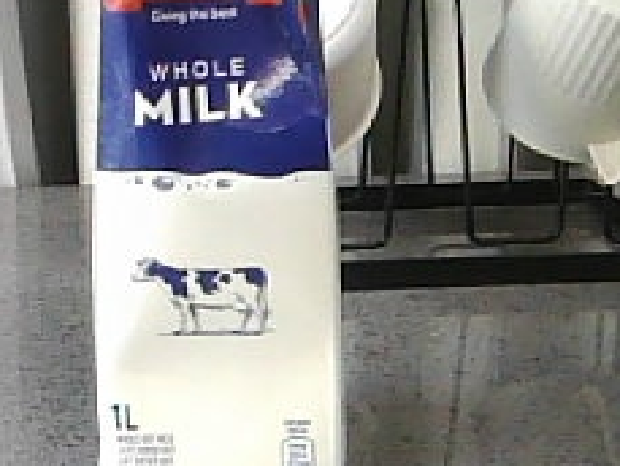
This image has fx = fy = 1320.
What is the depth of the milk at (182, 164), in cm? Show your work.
Actual size ≈ 6.5 cm
Opposite edges: (98, 167), (331, 161)
Size in pixels = sqrt((331 - 98)^2 + (167 - 161)^2) = 233 px
Depth = focal length * actual size / size in pixels = 1320 * 6.5 / 233 = 36.8 cm
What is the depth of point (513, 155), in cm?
69.6
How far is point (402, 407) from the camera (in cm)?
48.0
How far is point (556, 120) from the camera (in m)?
0.580
